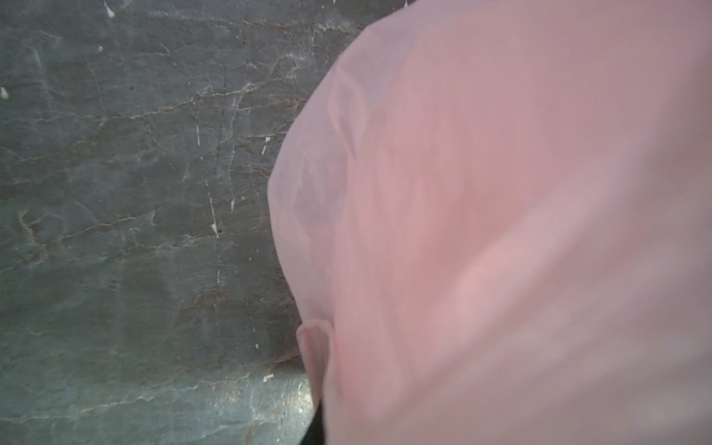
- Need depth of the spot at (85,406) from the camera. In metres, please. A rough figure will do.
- about 0.10 metres
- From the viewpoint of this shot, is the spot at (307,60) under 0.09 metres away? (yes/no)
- no
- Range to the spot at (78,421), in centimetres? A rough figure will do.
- about 10 centimetres
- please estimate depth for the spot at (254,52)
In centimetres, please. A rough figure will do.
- about 12 centimetres
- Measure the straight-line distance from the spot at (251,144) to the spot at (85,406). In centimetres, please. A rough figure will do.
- about 12 centimetres
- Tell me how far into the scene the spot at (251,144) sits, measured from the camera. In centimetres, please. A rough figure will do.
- about 12 centimetres
